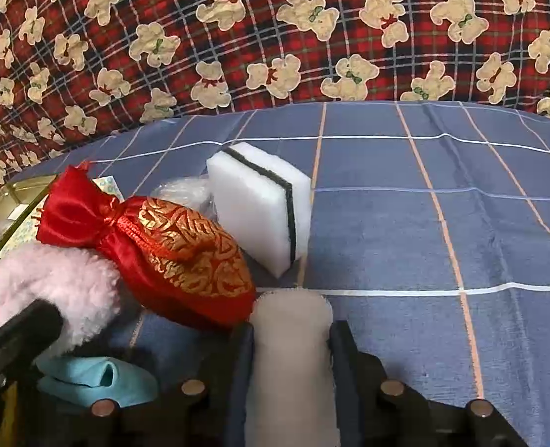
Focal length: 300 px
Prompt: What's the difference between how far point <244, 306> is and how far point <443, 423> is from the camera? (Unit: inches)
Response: Approx. 3.0 inches

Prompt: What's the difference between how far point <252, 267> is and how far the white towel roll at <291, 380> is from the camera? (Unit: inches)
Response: Approx. 3.1 inches

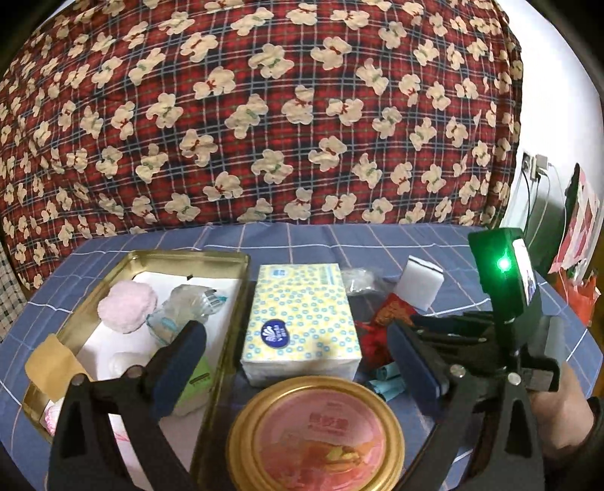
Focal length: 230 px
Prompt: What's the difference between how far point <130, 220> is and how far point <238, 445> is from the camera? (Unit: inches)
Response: Approx. 13.0 inches

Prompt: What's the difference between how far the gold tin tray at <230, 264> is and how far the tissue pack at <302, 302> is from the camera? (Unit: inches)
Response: Approx. 3.3 inches

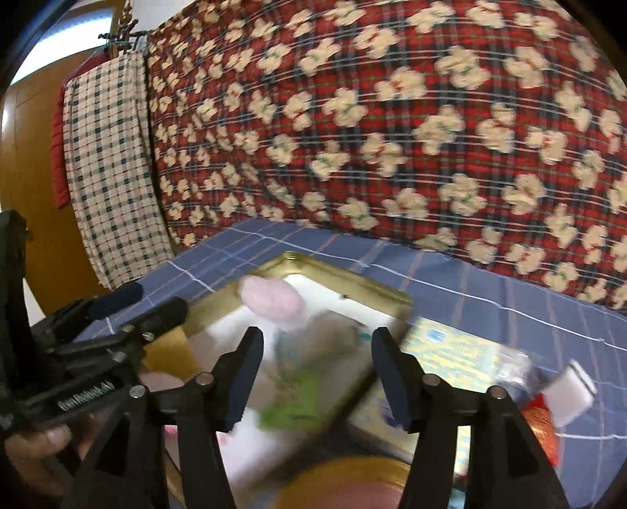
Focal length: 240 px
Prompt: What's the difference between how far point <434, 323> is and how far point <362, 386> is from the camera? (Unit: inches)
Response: Approx. 1.6 inches

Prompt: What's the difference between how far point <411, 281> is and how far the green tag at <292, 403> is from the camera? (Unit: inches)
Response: Approx. 7.0 inches

